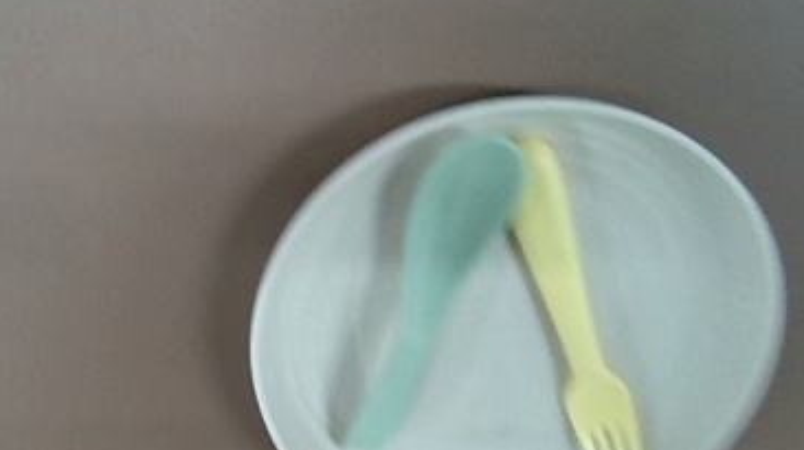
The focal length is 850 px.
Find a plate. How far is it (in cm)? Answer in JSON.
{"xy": [684, 275], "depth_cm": 33.2}
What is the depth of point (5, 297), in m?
0.337
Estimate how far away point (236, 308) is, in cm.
34.1
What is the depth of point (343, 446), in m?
0.363
